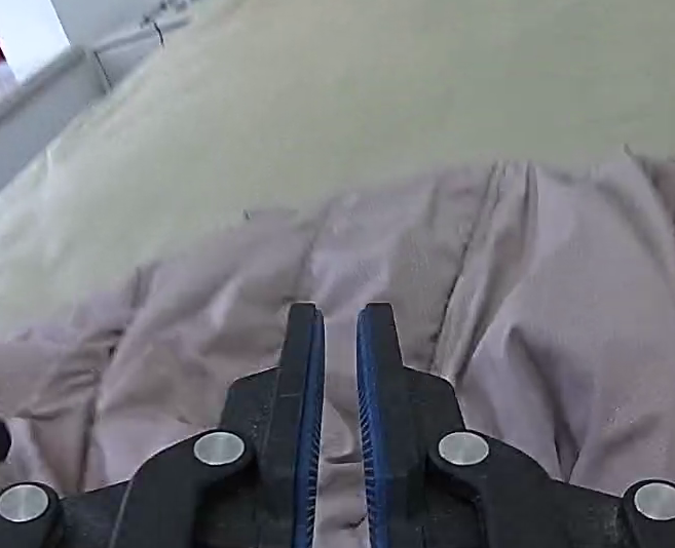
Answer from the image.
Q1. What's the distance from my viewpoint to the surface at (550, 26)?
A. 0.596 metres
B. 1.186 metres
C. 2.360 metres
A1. A. 0.596 metres

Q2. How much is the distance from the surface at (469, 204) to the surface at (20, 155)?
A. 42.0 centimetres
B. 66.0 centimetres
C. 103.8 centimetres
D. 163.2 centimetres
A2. D. 163.2 centimetres

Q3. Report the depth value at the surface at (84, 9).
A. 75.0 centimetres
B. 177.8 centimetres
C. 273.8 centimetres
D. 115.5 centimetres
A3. B. 177.8 centimetres

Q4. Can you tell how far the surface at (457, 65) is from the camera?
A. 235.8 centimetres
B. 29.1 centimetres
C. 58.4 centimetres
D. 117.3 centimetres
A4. C. 58.4 centimetres

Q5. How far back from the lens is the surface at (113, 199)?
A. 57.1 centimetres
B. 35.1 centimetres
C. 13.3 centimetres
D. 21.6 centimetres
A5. A. 57.1 centimetres

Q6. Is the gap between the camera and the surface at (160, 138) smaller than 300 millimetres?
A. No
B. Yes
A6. A. No

